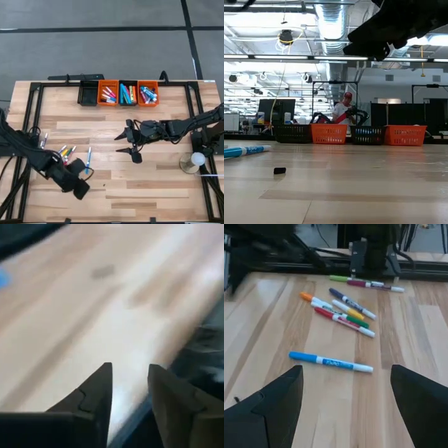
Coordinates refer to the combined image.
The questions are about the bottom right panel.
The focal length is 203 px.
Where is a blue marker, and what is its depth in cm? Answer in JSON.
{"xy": [330, 361], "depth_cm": 31.9}
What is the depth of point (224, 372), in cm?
31.6
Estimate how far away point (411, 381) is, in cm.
8.3
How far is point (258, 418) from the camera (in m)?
0.056
